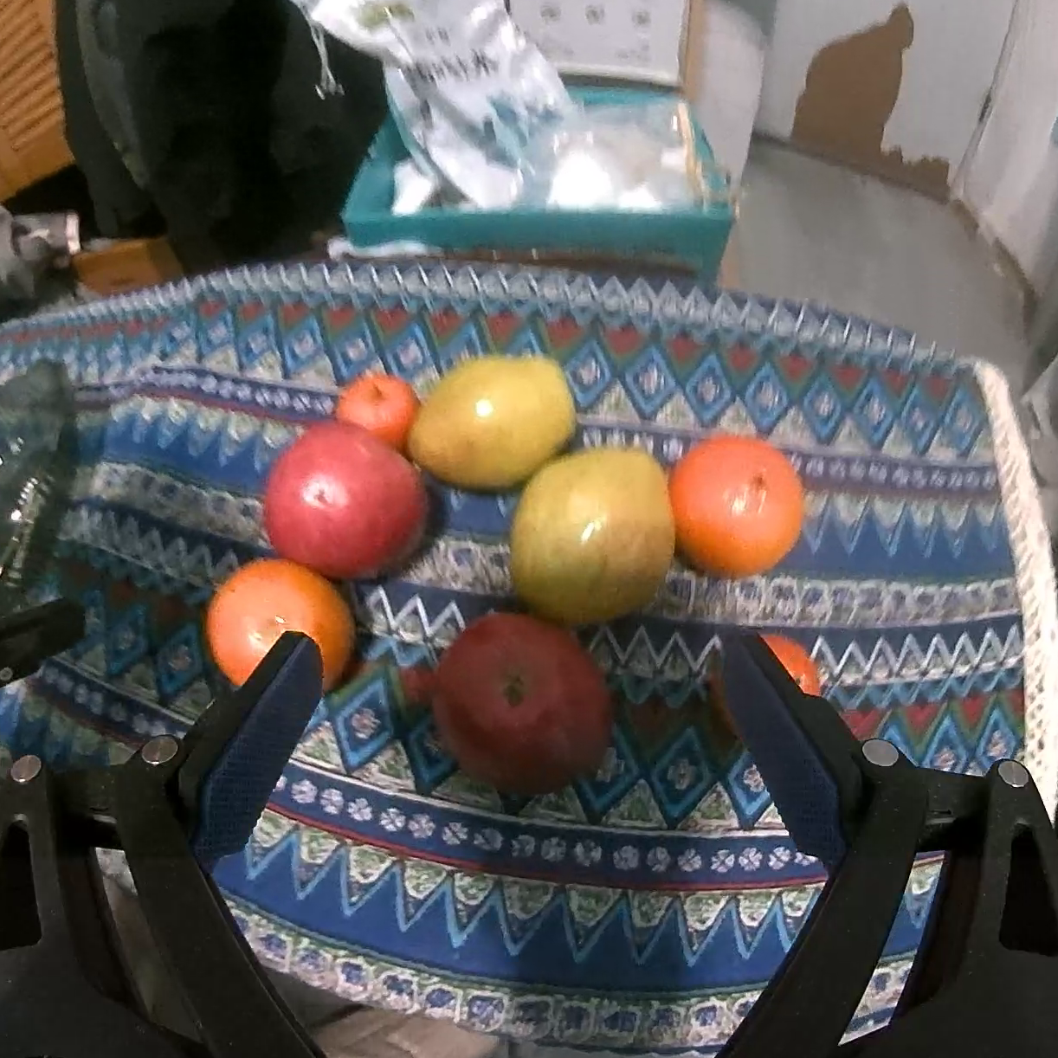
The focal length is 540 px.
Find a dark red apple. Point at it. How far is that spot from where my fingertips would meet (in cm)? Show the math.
Where the fingertips would meet: pixel (528, 644), depth ≈ 12.9 cm
Dark red apple: pixel (346, 505), depth ≈ 20.5 cm
Forward = object depth − fingertip depth = 20.5 − 12.9 = 7.6 cm
Right of the fingertips ≈ -7.2 cm
Down from the fingertips ≈ -3.3 cm
Distance = √(forward² + right² + down²) = √(7.6² + (-7.2)² + (-3.3)²) = 11.0 cm
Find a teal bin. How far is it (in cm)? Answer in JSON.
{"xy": [687, 239], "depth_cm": 41.5}
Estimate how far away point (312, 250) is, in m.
0.789
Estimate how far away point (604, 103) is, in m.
0.511
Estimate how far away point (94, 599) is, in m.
0.227
